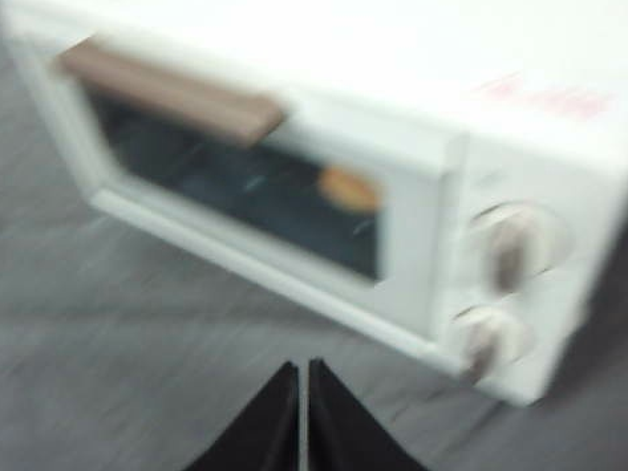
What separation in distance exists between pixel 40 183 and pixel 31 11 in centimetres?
24.5

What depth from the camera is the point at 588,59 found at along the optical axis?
0.810ft

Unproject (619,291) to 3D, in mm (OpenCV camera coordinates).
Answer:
(210, 39, 420)

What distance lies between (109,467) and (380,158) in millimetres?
258

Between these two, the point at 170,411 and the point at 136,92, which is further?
the point at 170,411

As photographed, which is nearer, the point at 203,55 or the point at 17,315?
the point at 203,55

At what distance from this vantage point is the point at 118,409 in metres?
0.40

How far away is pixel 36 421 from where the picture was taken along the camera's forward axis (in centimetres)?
39.5

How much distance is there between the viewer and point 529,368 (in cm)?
31.8

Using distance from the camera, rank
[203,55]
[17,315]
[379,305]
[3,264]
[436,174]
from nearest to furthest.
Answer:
1. [436,174]
2. [203,55]
3. [379,305]
4. [17,315]
5. [3,264]

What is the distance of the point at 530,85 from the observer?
0.24 meters

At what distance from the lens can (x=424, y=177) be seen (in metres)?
0.27

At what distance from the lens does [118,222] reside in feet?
1.68

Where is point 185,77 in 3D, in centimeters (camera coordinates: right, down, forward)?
(-6.4, -7.8, 29.5)

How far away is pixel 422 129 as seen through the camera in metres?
0.24

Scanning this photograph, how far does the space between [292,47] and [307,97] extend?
0.03m

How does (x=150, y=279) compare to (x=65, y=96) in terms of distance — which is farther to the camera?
(x=150, y=279)

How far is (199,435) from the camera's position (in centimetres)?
37.9

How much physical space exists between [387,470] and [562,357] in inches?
13.72

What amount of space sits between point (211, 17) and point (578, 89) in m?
0.17

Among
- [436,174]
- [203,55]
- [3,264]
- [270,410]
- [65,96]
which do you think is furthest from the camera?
[3,264]

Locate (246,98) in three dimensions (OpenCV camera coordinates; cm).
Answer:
(-3.2, -6.4, 27.8)

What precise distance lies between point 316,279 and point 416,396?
0.10 metres
